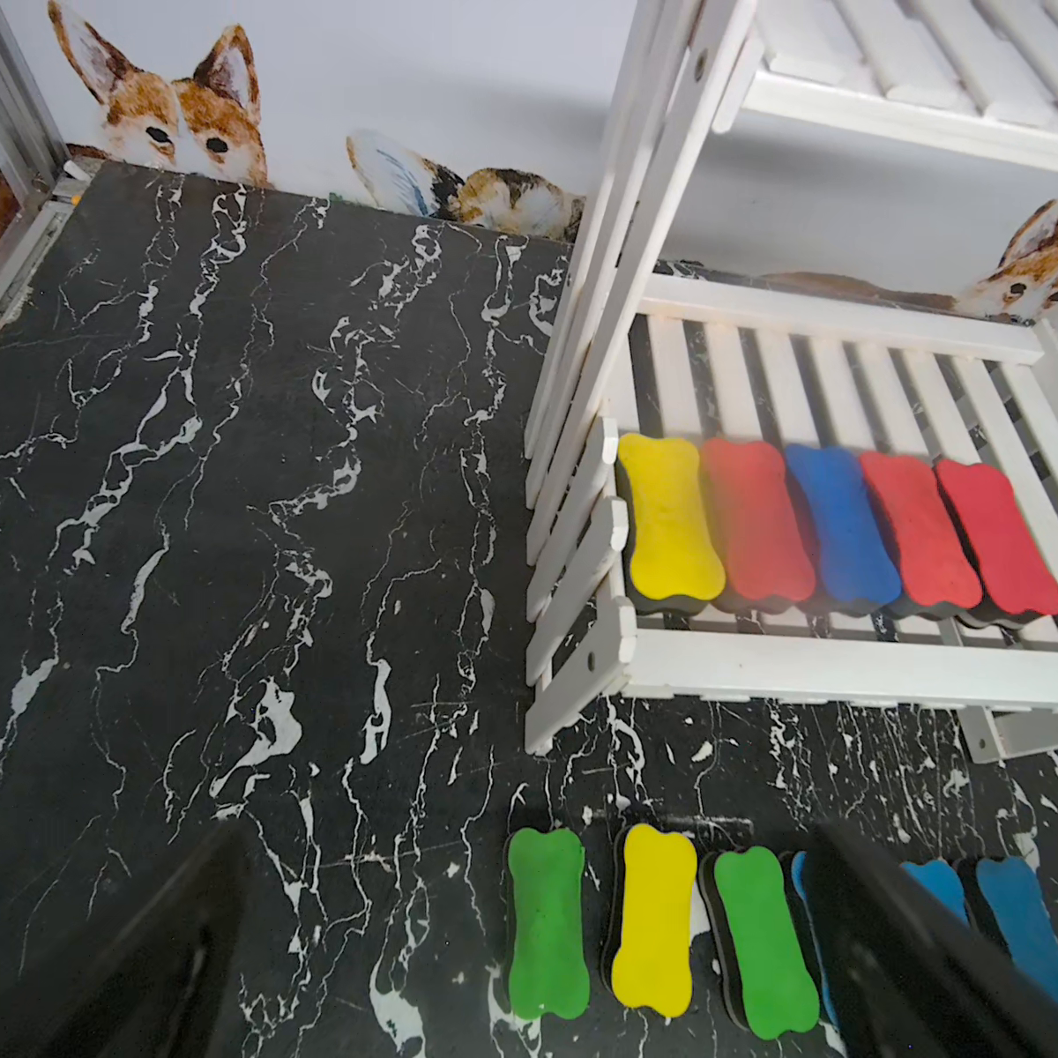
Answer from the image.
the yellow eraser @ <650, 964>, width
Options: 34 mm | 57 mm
34 mm
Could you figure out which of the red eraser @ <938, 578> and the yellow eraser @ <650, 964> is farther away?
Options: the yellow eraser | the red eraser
the yellow eraser
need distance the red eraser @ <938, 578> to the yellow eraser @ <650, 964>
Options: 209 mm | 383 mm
209 mm
